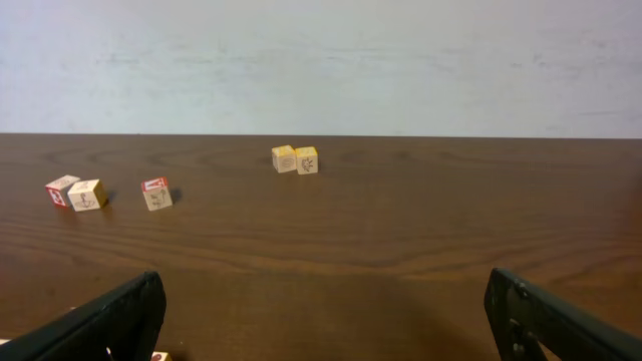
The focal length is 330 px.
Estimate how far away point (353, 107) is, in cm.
57.1
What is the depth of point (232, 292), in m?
0.303
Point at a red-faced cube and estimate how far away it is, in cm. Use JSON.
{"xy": [56, 189], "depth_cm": 41.0}
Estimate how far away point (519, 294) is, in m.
0.079
